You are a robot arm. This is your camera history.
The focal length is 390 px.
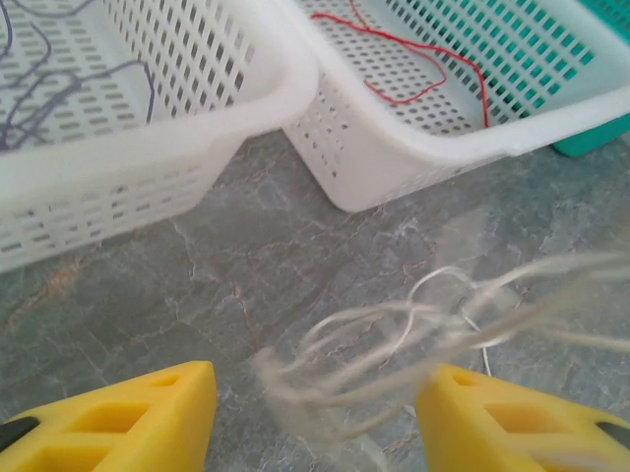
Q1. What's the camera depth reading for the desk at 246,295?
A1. ~20.9 cm

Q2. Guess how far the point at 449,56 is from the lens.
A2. ~37.0 cm

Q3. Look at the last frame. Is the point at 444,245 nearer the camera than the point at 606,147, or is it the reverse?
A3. the point at 444,245

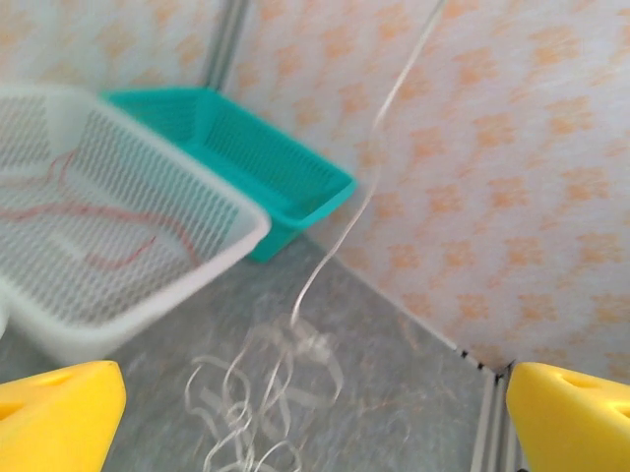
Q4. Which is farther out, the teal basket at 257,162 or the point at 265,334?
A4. the teal basket at 257,162

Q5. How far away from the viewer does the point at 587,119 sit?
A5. ~50.1 cm

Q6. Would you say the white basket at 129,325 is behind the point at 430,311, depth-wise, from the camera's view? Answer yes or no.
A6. no

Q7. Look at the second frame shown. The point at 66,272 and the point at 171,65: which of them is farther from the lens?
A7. the point at 171,65

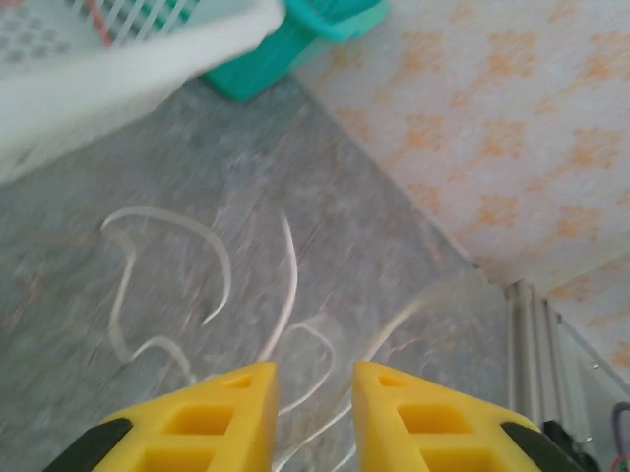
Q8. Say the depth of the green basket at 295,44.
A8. ~26.6 cm

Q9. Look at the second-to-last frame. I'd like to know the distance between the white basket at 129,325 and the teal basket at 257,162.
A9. ~49.8 cm

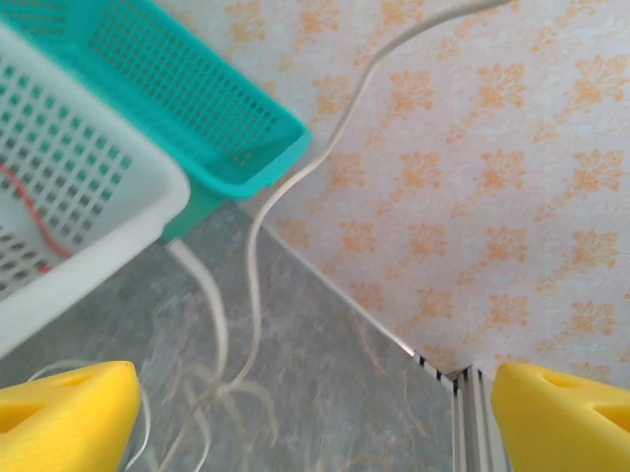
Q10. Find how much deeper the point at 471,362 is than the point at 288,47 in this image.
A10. ~7.6 cm

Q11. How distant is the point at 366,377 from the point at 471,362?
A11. ~23.1 cm

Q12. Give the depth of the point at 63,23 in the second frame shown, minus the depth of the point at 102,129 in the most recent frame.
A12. 23.2 cm

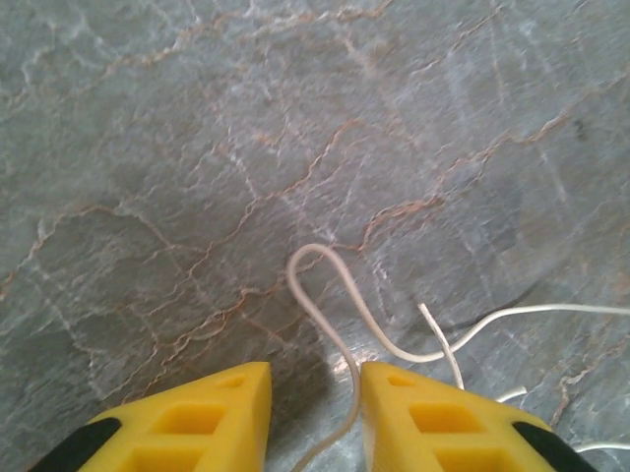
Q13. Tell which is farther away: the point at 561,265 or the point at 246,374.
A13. the point at 561,265

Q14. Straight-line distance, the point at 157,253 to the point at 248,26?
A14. ~5.7 cm

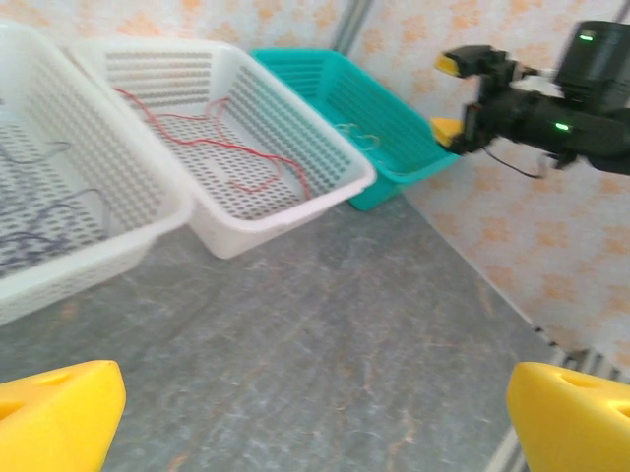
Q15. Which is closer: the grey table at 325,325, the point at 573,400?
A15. the point at 573,400

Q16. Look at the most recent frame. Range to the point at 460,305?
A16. ~57.7 cm

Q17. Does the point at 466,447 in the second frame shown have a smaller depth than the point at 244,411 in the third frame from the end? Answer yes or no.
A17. no

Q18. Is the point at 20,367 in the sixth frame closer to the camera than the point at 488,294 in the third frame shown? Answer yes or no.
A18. yes

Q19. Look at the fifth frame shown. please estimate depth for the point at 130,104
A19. ~8.2 cm

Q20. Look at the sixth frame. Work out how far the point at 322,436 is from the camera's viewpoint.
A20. ~36.7 cm

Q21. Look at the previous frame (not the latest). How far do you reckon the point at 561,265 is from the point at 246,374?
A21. ~11.6 cm

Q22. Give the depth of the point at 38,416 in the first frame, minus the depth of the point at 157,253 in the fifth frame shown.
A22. -2.0 cm

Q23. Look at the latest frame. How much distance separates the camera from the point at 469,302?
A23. ~59.0 cm

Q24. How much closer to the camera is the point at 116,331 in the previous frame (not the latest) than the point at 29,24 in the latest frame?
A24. 38.4 cm

